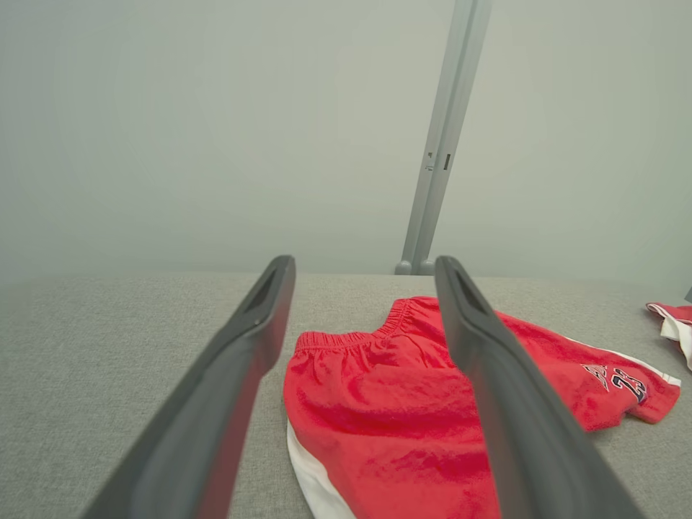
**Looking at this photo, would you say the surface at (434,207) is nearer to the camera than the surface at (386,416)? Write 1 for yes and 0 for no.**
0

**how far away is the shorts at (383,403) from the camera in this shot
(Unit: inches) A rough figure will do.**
It's roughly 10in from the lens.

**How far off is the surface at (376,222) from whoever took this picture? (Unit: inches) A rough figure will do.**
Maybe 31in.

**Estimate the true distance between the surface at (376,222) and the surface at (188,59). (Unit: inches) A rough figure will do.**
I'd say 19in.

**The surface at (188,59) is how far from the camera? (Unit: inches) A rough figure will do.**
Roughly 23in from the viewpoint.

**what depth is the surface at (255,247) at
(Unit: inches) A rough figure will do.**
Close to 30in.

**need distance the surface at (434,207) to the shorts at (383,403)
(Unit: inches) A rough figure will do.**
24in or so.

